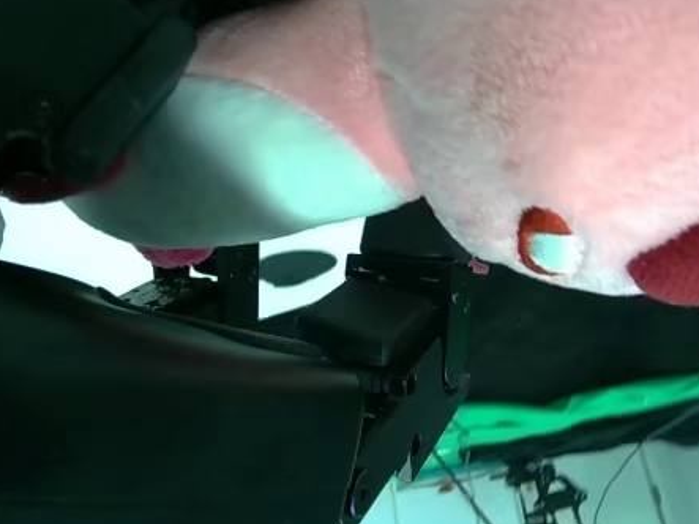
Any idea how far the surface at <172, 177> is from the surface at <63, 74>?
0.7 inches
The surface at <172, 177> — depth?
3.2 inches
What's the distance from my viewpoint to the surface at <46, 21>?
2.6 inches
